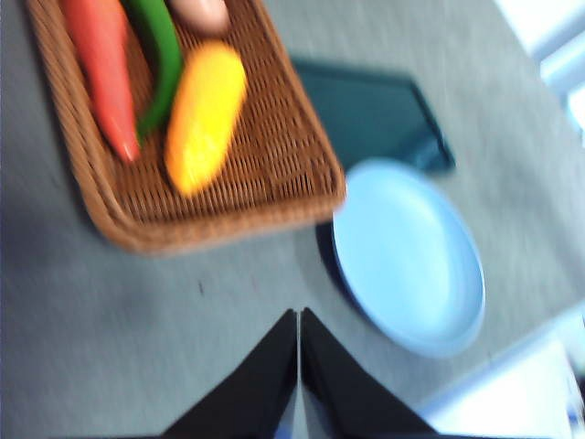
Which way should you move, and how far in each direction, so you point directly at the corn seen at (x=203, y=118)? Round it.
3 in left, then 1 in up
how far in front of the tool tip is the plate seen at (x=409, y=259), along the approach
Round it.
approx. 12 in
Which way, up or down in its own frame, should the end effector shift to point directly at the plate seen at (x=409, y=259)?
down
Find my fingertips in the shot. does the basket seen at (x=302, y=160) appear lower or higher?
higher
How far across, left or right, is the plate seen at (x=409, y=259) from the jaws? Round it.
5 in right
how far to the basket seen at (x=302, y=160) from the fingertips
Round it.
approx. 10 in
